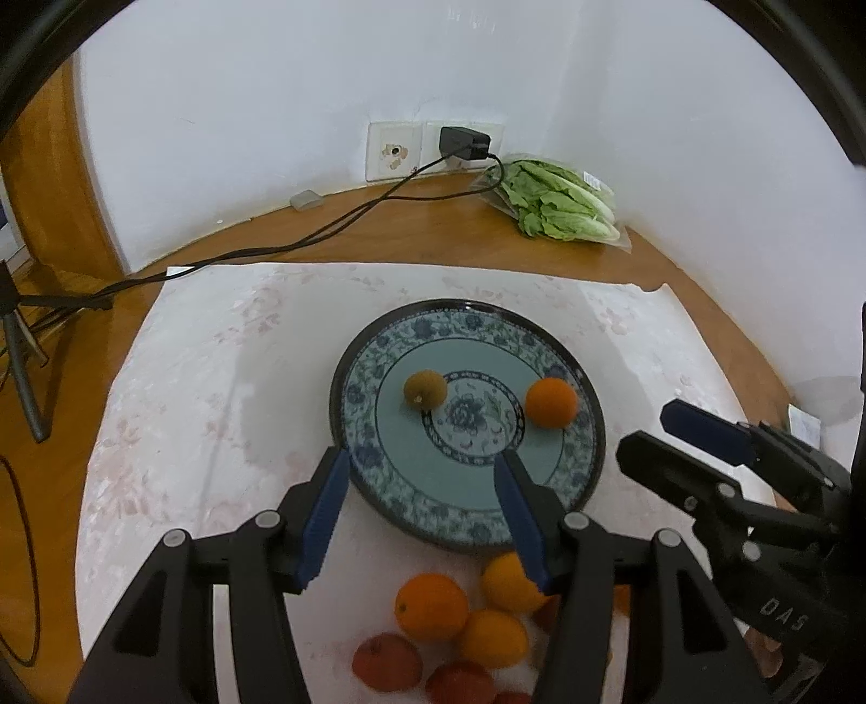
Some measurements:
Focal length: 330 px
What depth would a depth sensor at the camera report for the brownish-green round fruit?
A: 19.0 cm
B: 111.1 cm
C: 61.6 cm
D: 34.2 cm
Answer:
A
Is the charger or is the blue-patterned plate the farther one from the camera?
A: the charger
B: the blue-patterned plate
Answer:
A
Does the brownish-green round fruit measure wider than 1 cm across?
A: No
B: Yes
Answer:
B
